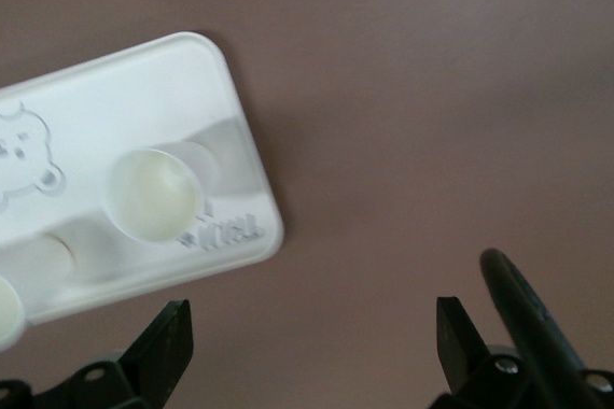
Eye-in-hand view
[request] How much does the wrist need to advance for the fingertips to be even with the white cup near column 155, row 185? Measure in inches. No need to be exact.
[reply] Around 8 in
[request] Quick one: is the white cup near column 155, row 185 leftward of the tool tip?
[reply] Yes
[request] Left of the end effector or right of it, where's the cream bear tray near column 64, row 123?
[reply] Left
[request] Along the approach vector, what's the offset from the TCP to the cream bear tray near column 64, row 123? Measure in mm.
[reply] Around 232 mm
